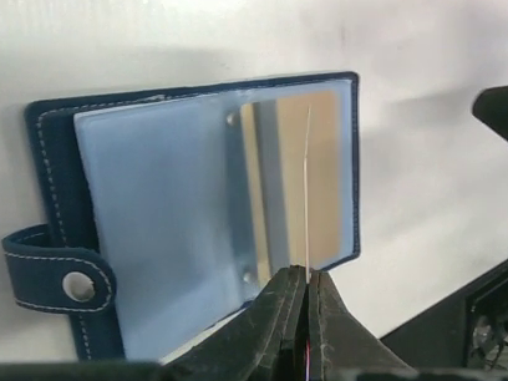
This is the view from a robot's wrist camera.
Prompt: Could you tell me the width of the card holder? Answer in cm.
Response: 9.9 cm.

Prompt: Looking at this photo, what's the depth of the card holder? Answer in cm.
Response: 18.6 cm.

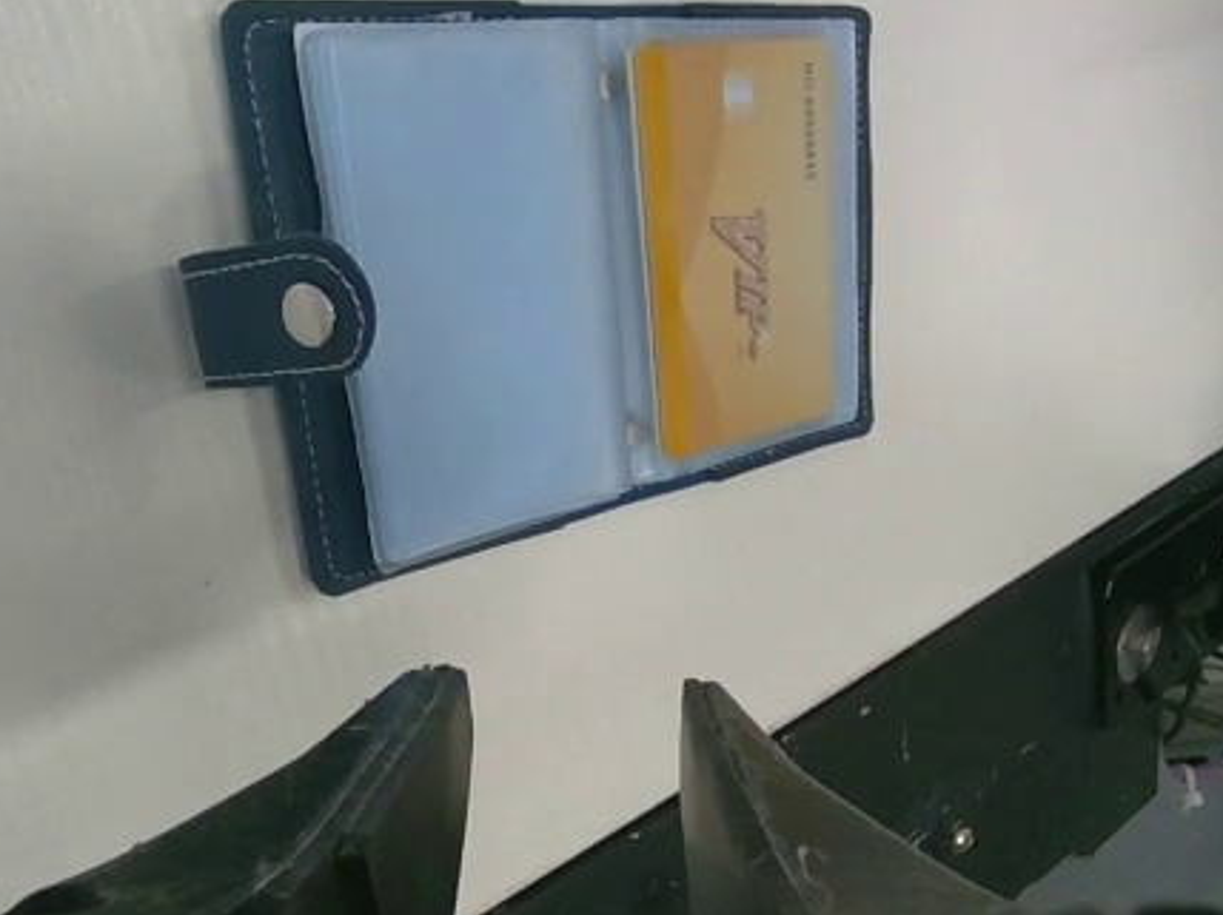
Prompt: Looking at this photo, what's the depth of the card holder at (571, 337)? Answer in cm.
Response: 22.8 cm.

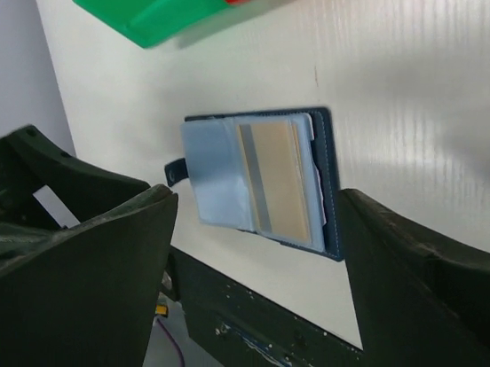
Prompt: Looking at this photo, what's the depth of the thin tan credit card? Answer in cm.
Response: 24.6 cm.

